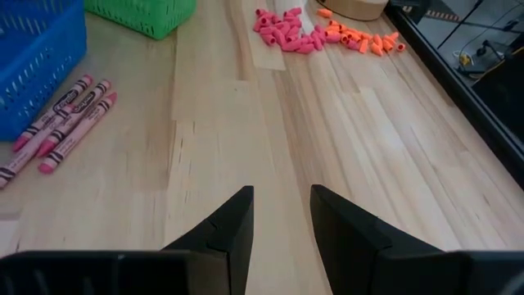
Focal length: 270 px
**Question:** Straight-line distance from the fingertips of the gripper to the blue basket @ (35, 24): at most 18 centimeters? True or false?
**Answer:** False.

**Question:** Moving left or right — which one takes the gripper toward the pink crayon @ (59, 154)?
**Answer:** left

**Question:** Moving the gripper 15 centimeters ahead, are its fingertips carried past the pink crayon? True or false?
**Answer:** True.

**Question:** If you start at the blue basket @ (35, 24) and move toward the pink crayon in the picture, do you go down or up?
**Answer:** down

